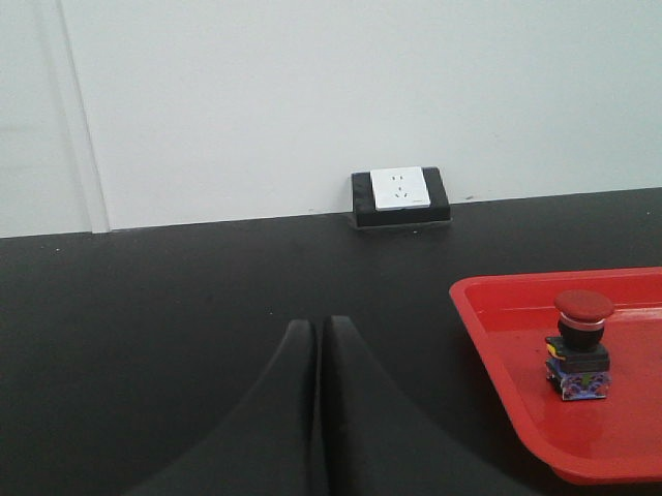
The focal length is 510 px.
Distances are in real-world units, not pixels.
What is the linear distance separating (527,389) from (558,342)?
4.6 cm

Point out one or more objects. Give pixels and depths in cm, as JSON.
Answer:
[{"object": "tray", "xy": [497, 311], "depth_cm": 51.8}]

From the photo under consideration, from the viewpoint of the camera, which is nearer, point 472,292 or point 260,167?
point 472,292

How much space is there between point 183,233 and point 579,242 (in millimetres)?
600

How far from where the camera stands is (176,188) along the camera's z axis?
0.888 metres

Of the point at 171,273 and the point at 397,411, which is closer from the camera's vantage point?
the point at 397,411

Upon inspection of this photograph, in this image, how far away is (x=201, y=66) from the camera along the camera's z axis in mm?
820

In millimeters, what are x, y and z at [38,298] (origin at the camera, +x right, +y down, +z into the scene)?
(-360, 92, 656)

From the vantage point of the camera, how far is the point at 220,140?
0.860 metres

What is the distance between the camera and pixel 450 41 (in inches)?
31.93

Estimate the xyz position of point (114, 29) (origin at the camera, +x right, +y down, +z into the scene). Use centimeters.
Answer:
(-32.2, -30.6, 80.0)

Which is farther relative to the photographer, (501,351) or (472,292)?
(472,292)

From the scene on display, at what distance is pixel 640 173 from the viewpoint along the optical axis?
888 millimetres

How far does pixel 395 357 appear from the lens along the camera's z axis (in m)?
0.462

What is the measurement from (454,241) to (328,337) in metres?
0.645

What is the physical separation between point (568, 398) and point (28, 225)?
88.3 cm

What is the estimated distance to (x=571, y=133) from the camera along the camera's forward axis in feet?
2.831

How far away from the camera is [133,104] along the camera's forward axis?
83.9 cm
